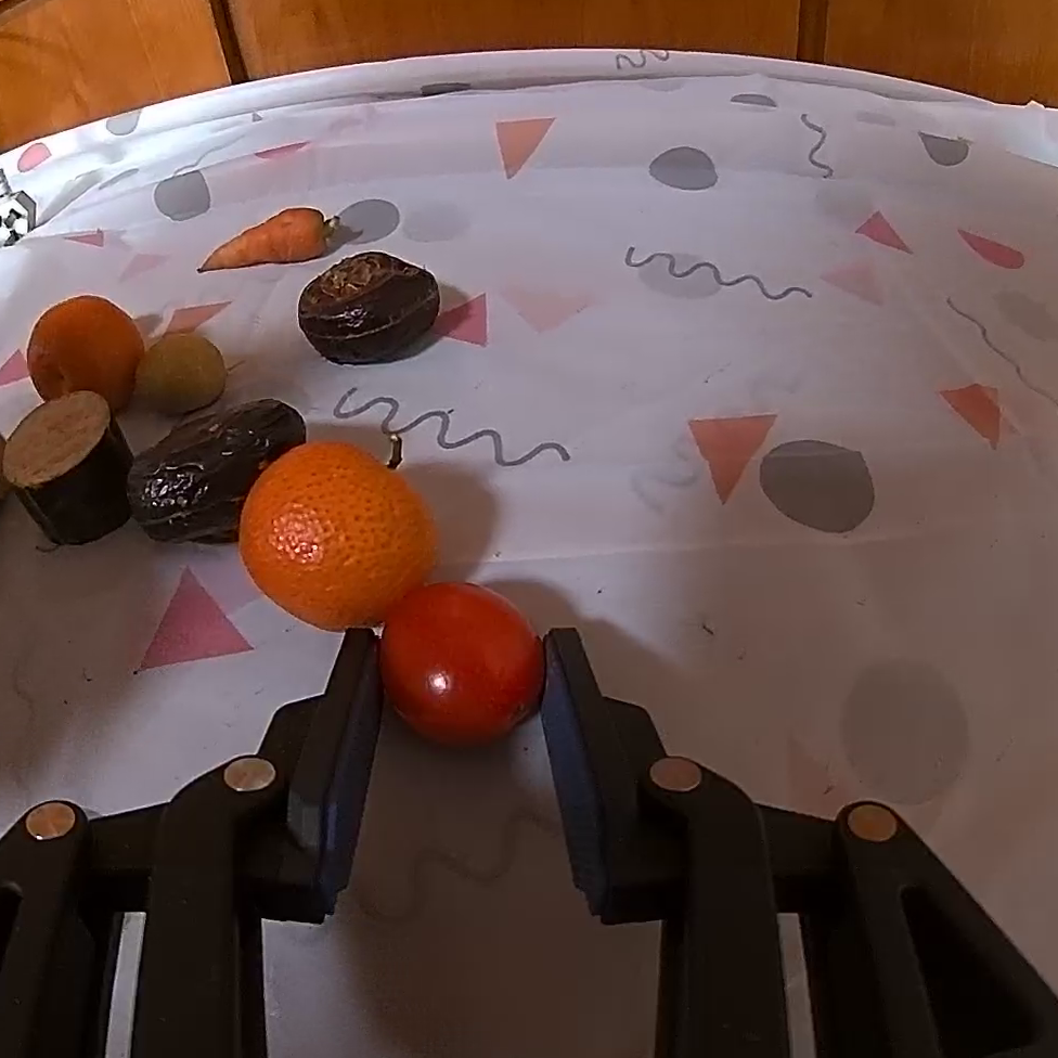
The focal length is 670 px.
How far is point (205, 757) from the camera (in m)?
0.117
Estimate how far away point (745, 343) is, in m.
0.188
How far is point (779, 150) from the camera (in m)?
0.245
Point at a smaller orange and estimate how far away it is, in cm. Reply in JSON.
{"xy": [334, 532], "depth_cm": 11.7}
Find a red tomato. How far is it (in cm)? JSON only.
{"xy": [462, 675], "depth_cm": 10.6}
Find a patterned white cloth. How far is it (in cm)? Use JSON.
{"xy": [798, 364], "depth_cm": 17.8}
